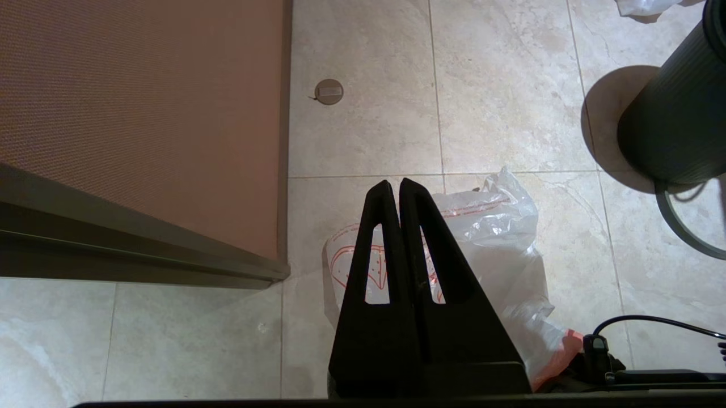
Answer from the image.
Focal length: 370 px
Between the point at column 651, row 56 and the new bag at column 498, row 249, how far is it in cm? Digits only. 57.1
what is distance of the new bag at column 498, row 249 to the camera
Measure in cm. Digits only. 57.8
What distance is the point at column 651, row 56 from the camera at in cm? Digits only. 75.4
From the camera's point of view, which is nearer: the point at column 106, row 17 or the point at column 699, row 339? point at column 106, row 17
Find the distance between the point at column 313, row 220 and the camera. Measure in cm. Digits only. 67.6
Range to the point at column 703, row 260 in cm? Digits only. 66.4
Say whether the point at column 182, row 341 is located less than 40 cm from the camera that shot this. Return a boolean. False
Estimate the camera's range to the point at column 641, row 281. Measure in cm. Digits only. 65.6
